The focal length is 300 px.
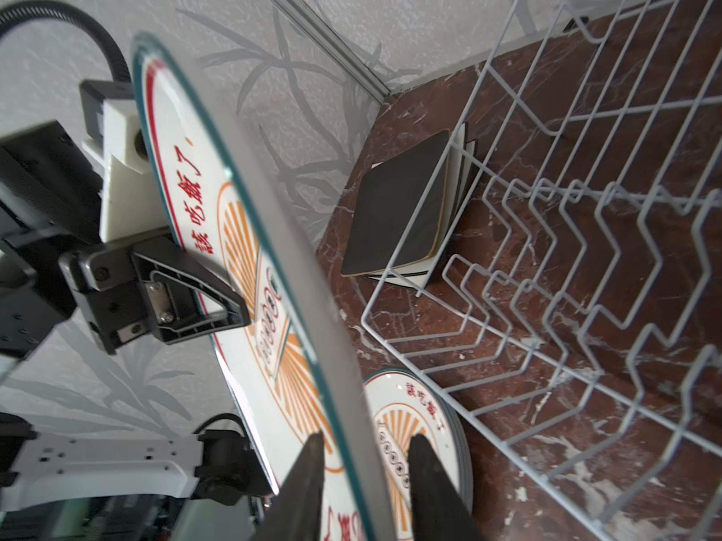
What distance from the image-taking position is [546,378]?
0.912ft

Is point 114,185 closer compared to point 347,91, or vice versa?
point 114,185

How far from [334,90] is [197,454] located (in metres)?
0.753

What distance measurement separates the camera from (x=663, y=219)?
0.253m

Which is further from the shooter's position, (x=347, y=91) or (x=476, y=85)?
(x=347, y=91)

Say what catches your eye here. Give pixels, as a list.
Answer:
- white wire dish rack (598, 281)

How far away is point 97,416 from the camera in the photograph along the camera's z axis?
0.667 m

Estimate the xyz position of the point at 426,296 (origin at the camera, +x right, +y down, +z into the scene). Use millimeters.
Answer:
(90, 35, 425)

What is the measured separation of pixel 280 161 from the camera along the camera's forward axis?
72.9 cm

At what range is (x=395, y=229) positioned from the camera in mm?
467

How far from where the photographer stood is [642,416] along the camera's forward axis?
0.223 m

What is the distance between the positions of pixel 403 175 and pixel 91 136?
0.398 meters

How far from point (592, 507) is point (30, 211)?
44.8cm

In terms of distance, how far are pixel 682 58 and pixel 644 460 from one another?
0.331m

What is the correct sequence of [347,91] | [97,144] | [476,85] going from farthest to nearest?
[347,91] > [476,85] > [97,144]

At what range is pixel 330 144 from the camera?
0.778 metres

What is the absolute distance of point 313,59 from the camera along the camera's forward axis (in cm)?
71.0

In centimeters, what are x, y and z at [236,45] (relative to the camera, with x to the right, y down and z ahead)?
(-25.7, -43.5, 63.3)
